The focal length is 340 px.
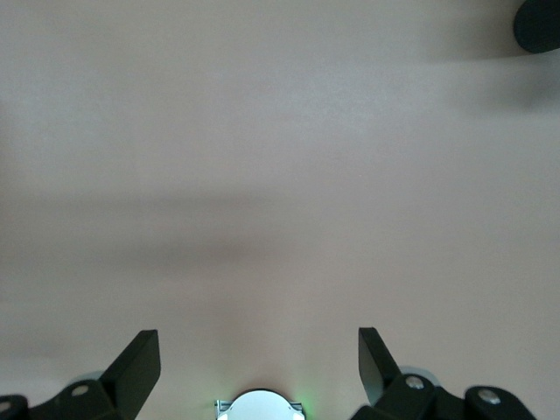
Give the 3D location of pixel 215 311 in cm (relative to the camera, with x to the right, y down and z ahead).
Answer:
(-13.5, 20.3, 68.4)

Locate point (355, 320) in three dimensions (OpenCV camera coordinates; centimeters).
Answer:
(14.9, 22.2, 68.7)

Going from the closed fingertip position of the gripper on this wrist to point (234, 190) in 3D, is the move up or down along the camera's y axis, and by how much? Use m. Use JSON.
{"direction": "up", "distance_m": 0.099}

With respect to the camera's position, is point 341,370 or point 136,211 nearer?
point 136,211

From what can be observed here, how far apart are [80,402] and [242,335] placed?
2.067ft

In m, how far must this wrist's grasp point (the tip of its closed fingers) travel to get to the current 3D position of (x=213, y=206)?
0.493

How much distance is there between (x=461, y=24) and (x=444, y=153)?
216 mm

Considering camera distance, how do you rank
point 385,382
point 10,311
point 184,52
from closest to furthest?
point 385,382
point 184,52
point 10,311

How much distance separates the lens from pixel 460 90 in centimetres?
59.1

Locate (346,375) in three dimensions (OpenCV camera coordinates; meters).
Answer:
(0.135, 0.349, 0.715)

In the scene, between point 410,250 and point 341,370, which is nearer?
point 410,250

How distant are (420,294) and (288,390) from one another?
0.346 m

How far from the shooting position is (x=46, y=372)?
0.716 m

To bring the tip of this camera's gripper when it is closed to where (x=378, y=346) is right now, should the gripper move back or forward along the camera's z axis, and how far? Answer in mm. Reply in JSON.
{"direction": "back", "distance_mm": 35}

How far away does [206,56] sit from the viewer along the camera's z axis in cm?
58.1

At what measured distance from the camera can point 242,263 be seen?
661 mm

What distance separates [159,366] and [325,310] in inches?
22.12

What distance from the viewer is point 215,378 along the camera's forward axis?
71.8 cm

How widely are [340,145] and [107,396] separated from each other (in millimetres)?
562

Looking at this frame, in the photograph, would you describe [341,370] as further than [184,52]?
Yes

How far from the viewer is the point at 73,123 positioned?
0.605 metres

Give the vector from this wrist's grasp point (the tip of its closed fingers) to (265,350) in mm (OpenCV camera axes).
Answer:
(-24, 230, 539)

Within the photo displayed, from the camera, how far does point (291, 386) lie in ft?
2.367

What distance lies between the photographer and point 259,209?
63.8 centimetres

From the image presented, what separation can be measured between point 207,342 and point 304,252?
27.8cm

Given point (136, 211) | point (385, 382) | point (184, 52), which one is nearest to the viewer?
point (385, 382)

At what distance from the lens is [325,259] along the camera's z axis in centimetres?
65.9
